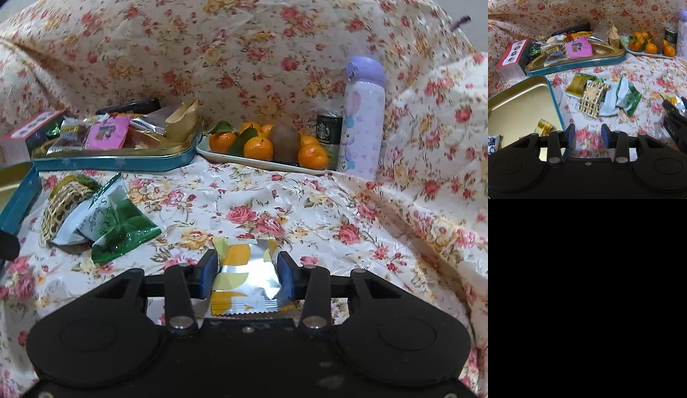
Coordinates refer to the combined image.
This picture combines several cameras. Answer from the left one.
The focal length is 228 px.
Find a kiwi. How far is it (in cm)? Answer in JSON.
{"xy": [285, 145], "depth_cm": 31.3}
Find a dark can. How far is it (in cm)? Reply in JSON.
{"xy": [328, 132], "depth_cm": 34.0}
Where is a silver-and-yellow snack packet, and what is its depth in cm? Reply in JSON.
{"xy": [241, 257], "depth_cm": 13.5}
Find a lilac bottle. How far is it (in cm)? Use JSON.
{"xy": [362, 122], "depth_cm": 27.7}
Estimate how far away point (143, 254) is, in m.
0.164
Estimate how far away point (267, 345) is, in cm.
4.8
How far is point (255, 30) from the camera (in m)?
0.288
